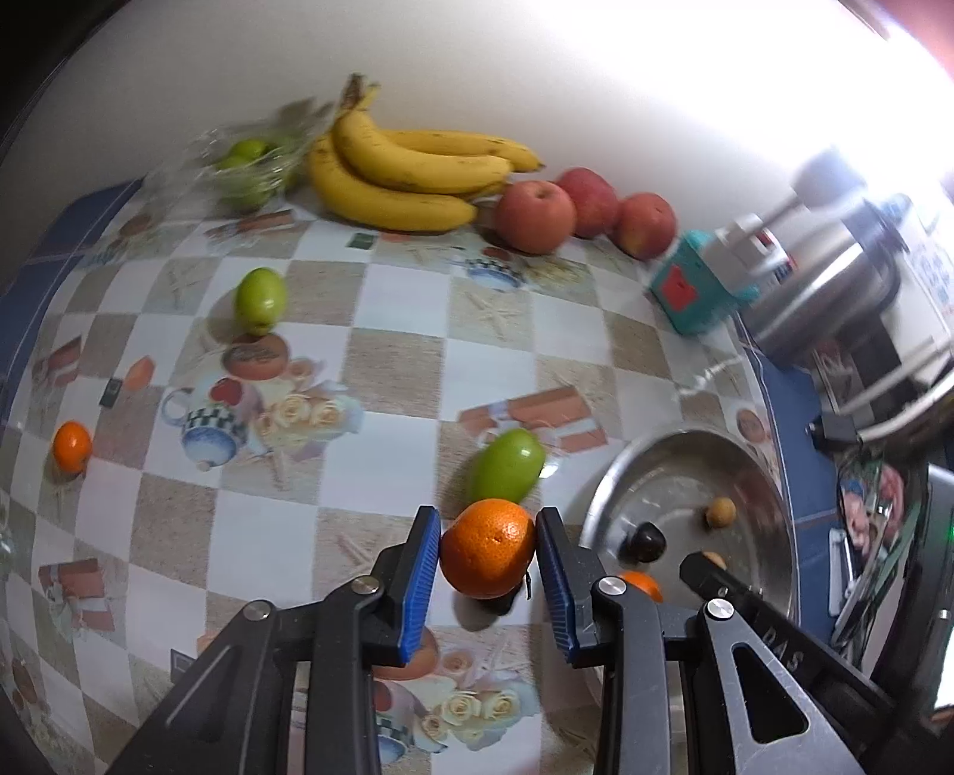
[request] Estimate the orange at [488, 545]'s real width, not how big it looks in the image. I need it in centimeters. Roughly is fine. Digits only.
[reply] 3
[request] Checking: how far is the green fruit at [505, 472] from my camera right now (centimeters)? Roughly is fine. Digits only.
[reply] 19
[request] What's the range from the camera to the orange at [488, 545] (centimeters)? Roughly is fine. Digits only.
[reply] 11
